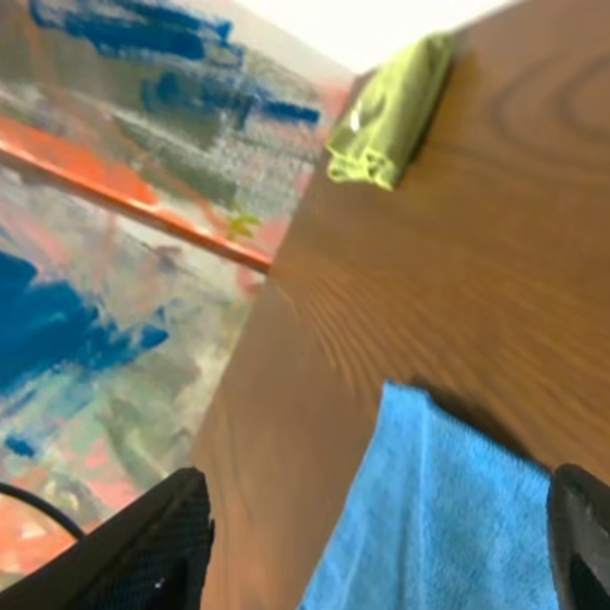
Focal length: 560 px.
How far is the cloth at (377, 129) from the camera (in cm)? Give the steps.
Actual size ≈ 14.5 cm
Endpoints: (353, 180), (422, 40)
Size in pixels = sqrt((422 - 353)^2 + (180 - 40)^2) = 156 px
Depth = focal length * actual size / size in pixels = 560 * 14.5 / 156 = 52.1 cm
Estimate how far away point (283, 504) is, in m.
0.49
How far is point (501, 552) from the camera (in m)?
0.25
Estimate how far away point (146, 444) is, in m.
1.21
